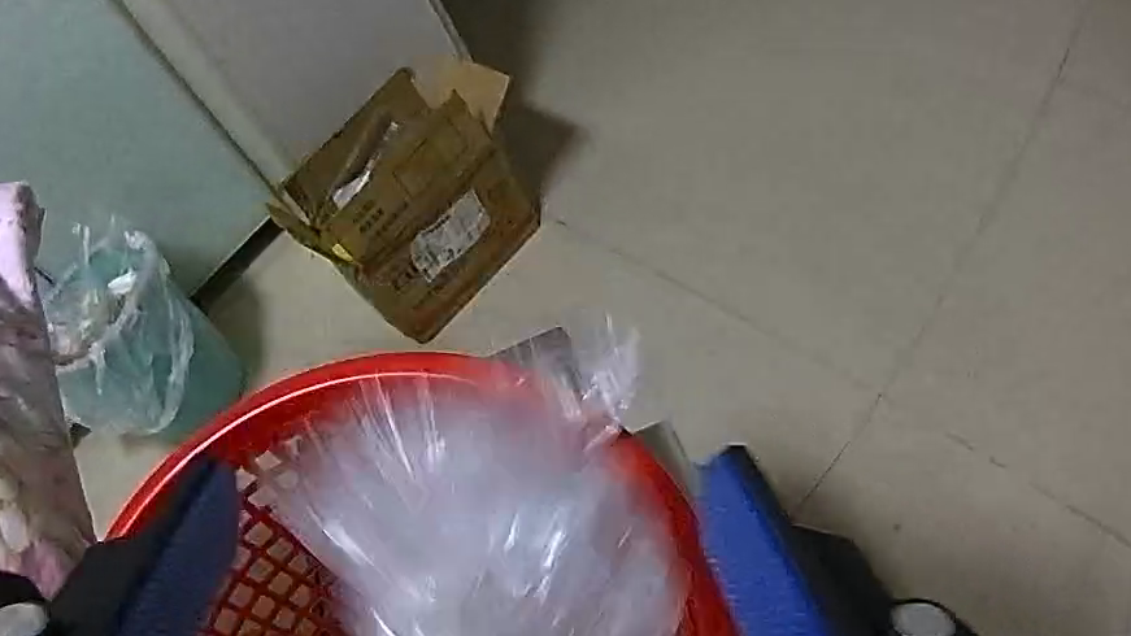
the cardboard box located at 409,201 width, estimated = 295 millimetres
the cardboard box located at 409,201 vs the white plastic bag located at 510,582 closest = the white plastic bag
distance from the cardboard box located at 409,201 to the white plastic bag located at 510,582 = 887 millimetres
